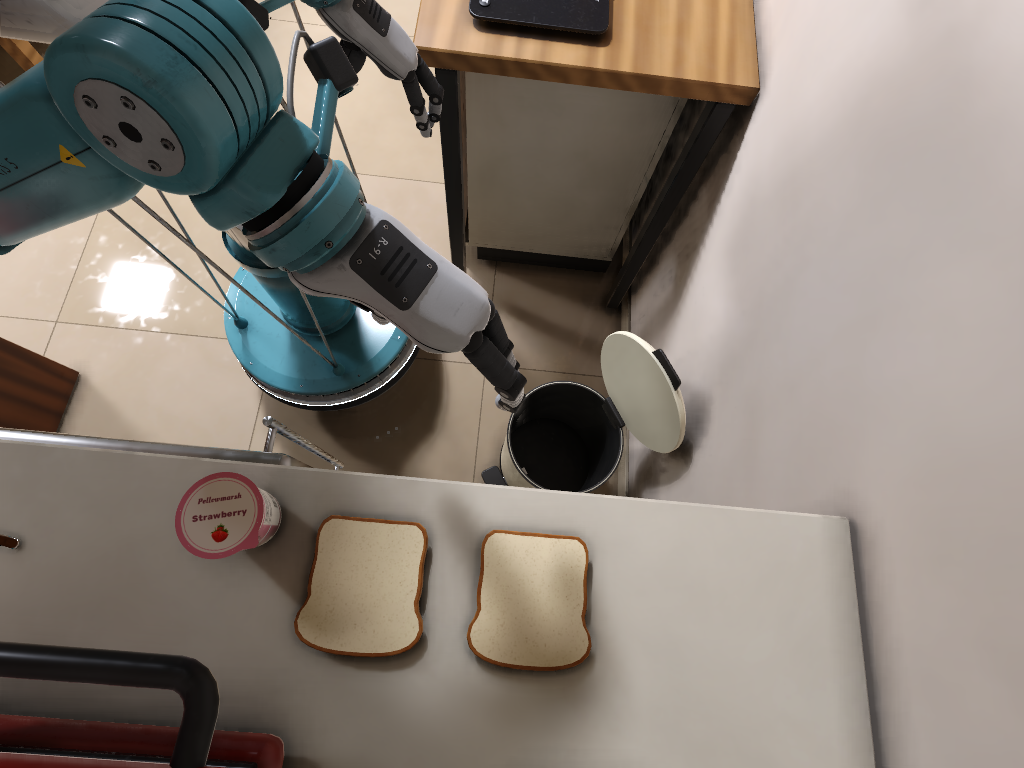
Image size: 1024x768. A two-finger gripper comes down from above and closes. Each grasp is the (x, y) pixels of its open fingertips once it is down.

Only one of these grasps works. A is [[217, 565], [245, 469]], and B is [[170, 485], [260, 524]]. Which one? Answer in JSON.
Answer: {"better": "A", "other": "finger_hits_object"}

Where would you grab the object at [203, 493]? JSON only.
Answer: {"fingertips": [[220, 571], [249, 465]]}

